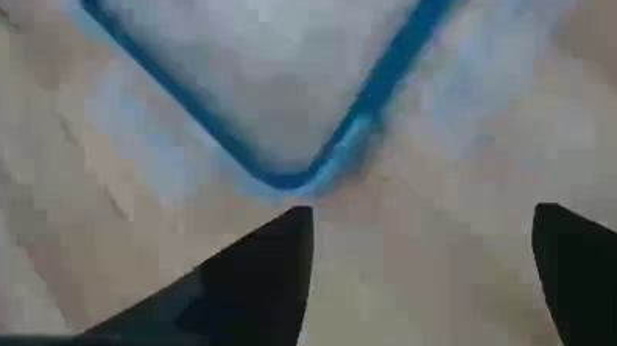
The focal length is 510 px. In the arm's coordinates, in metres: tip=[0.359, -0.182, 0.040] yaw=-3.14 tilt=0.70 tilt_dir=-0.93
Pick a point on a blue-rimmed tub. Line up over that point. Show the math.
Blue-rimmed tub: pixel (415, 31)
Where the gripper would land: (485, 230)
Offset right in the image: about -0.019 m
Offset up in the image: about 0.063 m
Image right, in the arm's axes = (cos(yaw), sin(yaw)) = (cos(-3.14), sin(-3.14)) = (-1.000, -0.002)
Image up, in the arm's axes = (-sin(yaw), cos(yaw)) = (0.002, -1.000)
Move = offset right * image right + offset up * image up = -0.019 * (-1.000, -0.002) + 0.063 * (0.002, -1.000) = (0.019, -0.063) m
Goal = tip + move = (0.359, -0.182) + (0.019, -0.063) = (0.378, -0.245) m
Distance to move = sqrt(0.019^2 + (-0.063)^2) = 0.066 m
Lined up already (within 0.02 m)? 0.066 >= 0.02, so no
